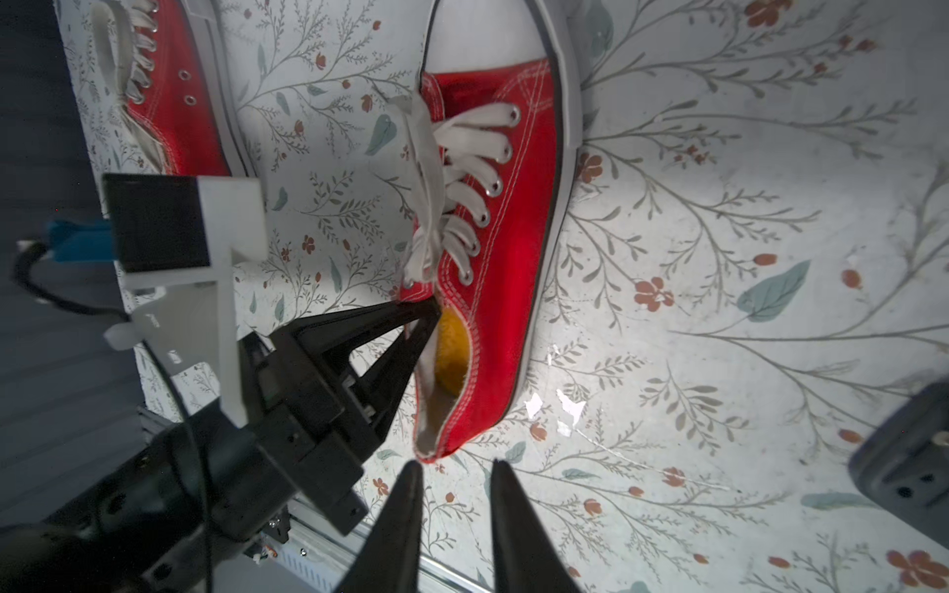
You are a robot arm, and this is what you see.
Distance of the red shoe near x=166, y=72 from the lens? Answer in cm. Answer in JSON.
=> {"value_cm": 27.5}
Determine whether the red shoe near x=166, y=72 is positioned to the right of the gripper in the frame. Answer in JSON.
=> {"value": false}
